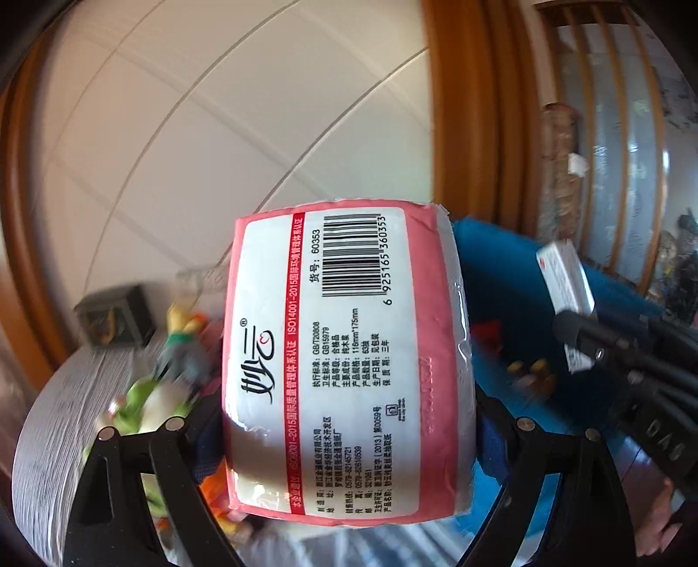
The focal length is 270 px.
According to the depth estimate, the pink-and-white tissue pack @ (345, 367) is 8.0 centimeters from the camera.
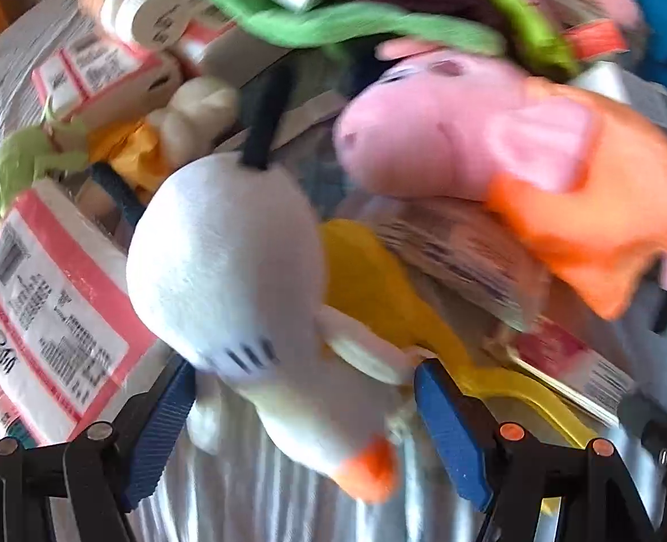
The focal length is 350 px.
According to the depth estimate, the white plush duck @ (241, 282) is 8.8 centimeters from the camera.
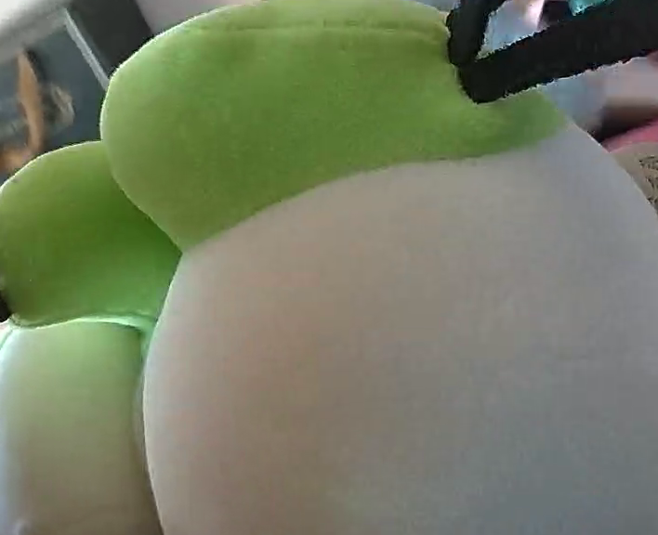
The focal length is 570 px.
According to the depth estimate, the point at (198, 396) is 7.4 centimeters from the camera.
